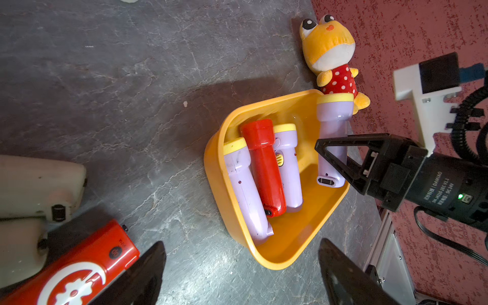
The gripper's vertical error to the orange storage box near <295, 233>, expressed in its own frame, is 4 inches down.
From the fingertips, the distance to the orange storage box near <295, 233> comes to 6 inches.
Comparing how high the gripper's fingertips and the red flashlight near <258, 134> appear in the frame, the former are lower.
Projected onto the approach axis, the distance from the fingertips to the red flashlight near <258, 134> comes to 5 inches.
